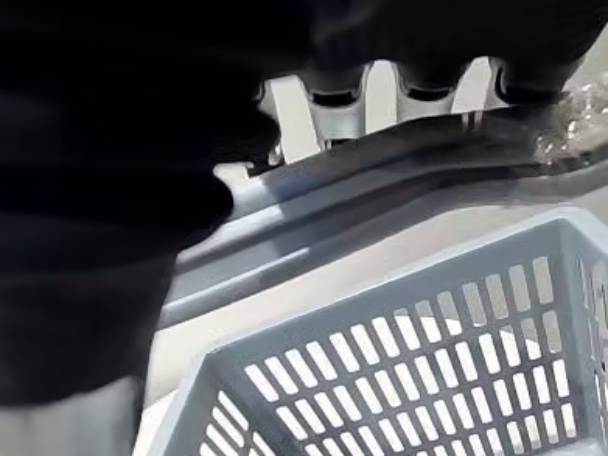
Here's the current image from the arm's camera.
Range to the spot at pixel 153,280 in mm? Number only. 68
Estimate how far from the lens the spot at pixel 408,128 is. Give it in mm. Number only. 87
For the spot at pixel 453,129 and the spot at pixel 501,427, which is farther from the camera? spot at pixel 501,427
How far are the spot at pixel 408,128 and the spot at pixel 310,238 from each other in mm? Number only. 30
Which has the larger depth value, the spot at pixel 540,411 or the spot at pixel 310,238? spot at pixel 540,411
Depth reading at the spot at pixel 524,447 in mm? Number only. 336
